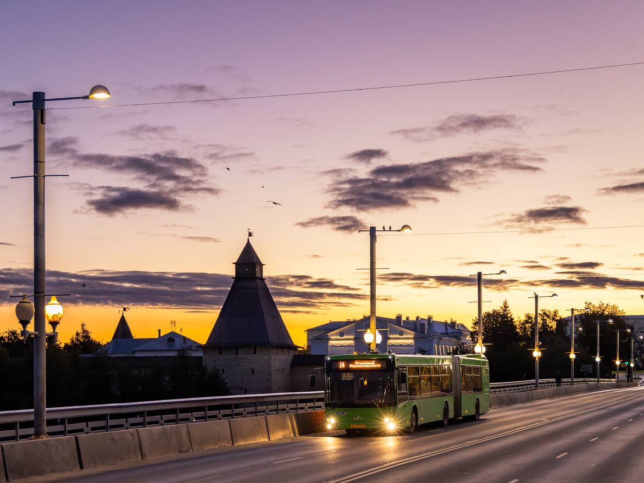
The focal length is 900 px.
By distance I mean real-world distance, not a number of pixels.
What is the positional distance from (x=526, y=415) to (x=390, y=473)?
2546 centimetres

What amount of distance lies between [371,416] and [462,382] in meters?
8.53

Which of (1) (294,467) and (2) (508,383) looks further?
(2) (508,383)

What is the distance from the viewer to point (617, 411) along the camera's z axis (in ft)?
150

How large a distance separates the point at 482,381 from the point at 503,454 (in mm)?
18759

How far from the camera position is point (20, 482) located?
56.0 feet

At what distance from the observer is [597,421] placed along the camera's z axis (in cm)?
3615

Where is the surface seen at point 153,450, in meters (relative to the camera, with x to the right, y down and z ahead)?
(-4.13, 5.12, 21.98)

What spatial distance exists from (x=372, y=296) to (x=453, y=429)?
9125mm

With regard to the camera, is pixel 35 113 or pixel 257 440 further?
pixel 257 440

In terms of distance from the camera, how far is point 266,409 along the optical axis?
39346mm

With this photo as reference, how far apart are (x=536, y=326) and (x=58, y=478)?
52.3m

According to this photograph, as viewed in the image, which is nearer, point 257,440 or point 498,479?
point 498,479

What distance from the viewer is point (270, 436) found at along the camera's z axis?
28.0 m

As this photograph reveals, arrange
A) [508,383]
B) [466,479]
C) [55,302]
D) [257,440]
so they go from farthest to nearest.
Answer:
[508,383] → [257,440] → [55,302] → [466,479]

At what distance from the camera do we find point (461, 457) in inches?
813

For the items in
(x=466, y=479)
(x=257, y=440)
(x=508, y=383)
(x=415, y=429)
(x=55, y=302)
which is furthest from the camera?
(x=508, y=383)

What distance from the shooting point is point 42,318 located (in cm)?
1855

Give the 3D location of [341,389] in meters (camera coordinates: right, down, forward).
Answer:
(0.64, 4.83, 29.28)

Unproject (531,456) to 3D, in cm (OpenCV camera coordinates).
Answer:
(496, 510, 2115)

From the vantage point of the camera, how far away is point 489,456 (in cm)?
2091

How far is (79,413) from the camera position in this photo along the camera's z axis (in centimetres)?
2857

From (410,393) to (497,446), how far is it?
6.12 meters
